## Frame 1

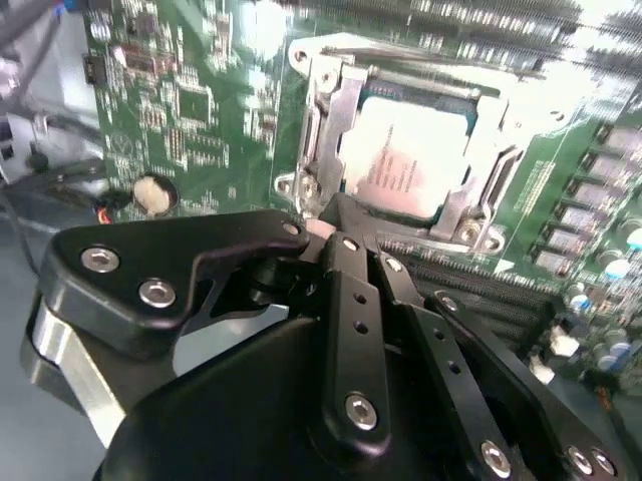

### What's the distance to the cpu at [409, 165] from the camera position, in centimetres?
15.5

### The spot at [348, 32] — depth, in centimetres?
14.2

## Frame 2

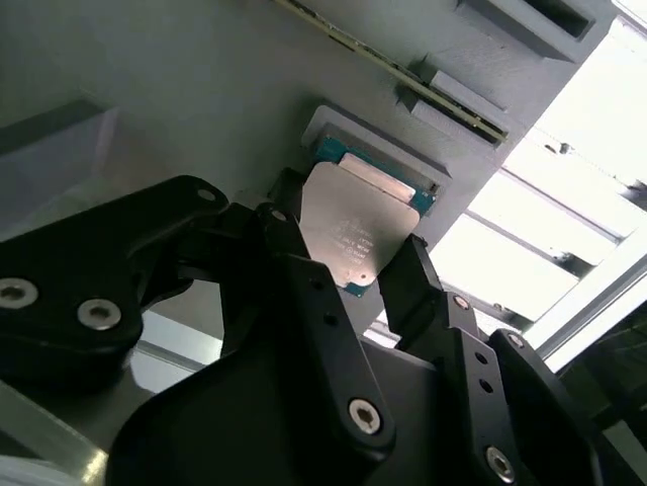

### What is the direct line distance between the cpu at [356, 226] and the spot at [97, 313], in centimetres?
9.6

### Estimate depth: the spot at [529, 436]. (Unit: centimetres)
9.2

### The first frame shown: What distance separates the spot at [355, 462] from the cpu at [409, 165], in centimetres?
11.9

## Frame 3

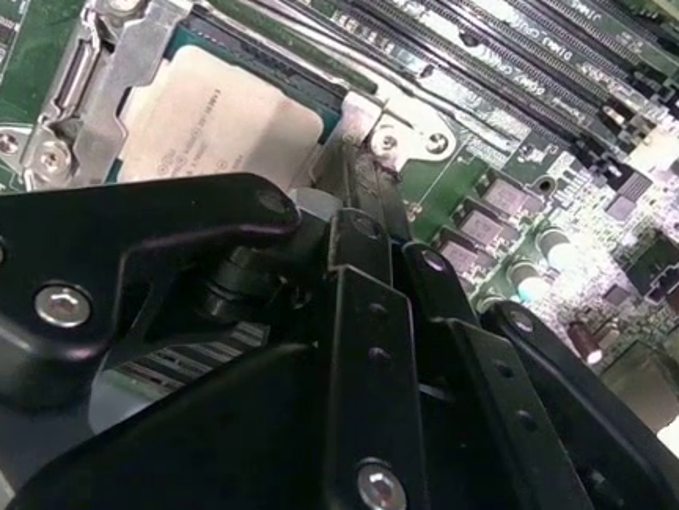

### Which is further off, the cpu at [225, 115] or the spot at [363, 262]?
cpu at [225, 115]

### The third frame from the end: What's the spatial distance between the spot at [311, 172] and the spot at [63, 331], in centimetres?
11.9

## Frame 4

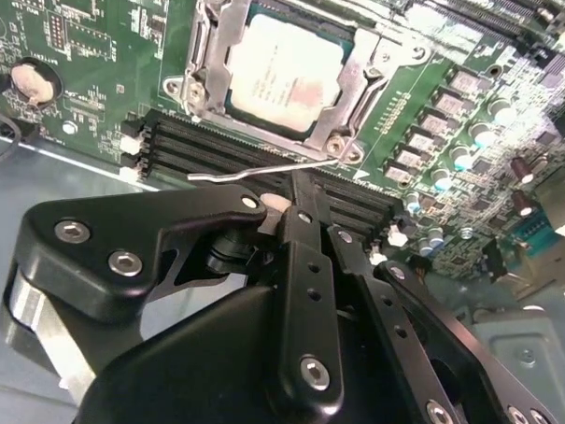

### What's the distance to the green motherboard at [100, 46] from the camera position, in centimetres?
16.7

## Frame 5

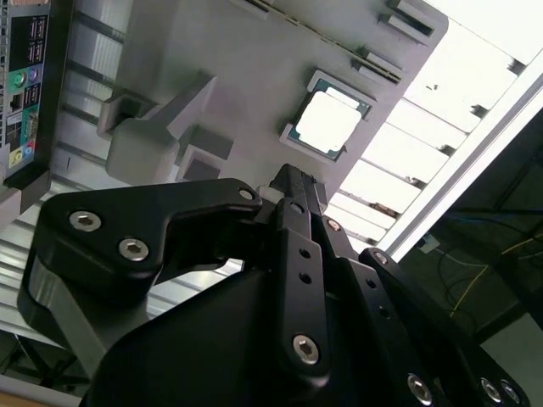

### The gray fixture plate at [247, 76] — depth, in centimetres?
27.0

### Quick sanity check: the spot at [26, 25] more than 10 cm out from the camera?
Yes.

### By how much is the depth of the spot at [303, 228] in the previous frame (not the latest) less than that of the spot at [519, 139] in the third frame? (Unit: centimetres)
4.5

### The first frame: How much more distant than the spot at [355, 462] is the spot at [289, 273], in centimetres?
5.3

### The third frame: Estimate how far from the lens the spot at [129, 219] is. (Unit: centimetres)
8.7

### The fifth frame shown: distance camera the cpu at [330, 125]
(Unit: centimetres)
27.2

